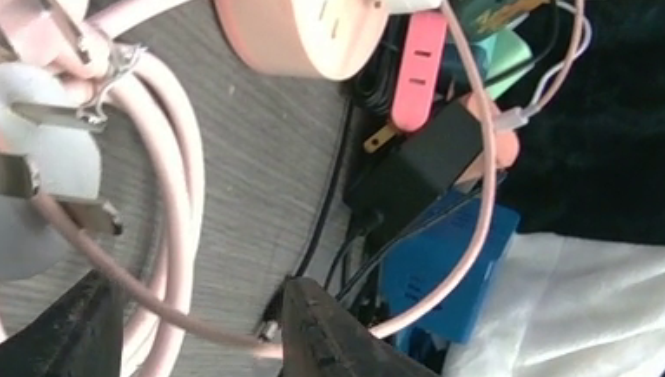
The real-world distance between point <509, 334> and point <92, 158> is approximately 394 millimeters.
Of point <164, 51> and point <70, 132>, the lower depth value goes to point <70, 132>.
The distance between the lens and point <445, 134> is 375 millimeters.
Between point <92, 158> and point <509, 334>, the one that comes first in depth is point <92, 158>.
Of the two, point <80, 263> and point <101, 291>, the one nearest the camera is point <101, 291>.
